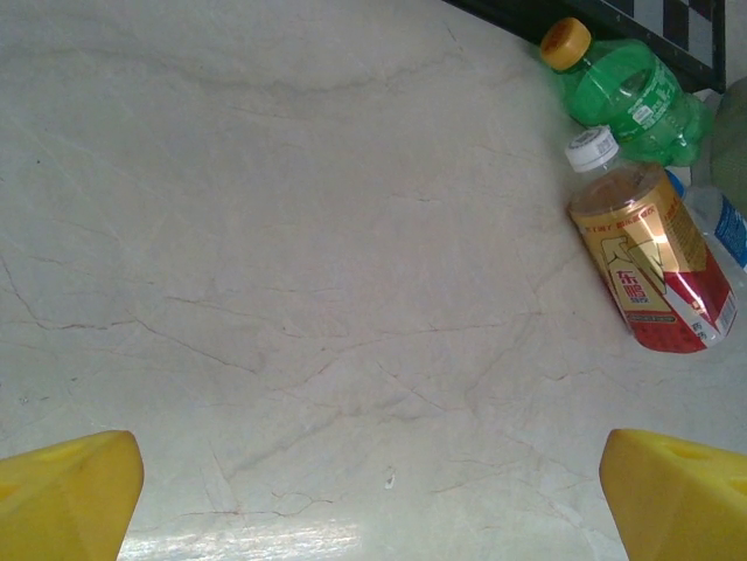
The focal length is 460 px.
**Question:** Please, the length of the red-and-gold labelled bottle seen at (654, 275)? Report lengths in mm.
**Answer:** 182 millimeters

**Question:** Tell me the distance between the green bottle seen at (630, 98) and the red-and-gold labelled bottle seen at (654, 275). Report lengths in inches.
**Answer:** 4.8 inches

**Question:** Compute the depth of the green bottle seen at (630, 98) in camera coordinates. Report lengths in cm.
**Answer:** 30.9 centimeters

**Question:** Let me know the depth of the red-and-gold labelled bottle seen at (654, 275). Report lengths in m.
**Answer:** 0.318 meters

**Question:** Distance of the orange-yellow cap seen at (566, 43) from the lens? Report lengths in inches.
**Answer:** 11.6 inches

